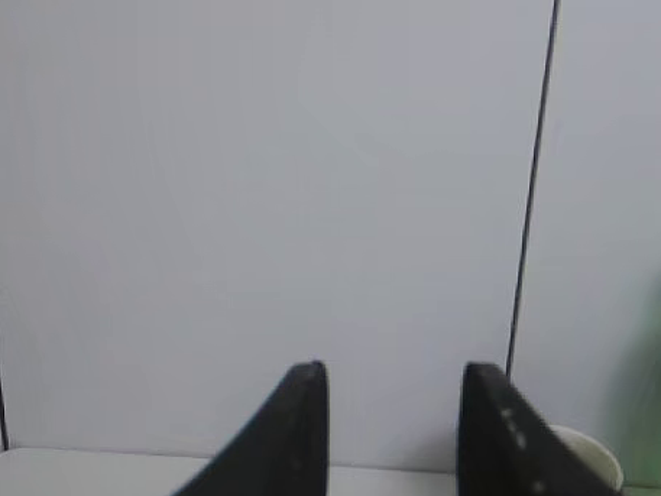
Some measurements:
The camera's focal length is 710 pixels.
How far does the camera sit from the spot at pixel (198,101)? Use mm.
485mm
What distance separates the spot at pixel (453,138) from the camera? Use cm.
47.9cm
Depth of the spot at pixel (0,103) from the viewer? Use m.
0.496m
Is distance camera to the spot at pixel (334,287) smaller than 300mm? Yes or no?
no
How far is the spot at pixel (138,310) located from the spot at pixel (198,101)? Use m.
0.164m
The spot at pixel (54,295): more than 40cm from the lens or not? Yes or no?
yes
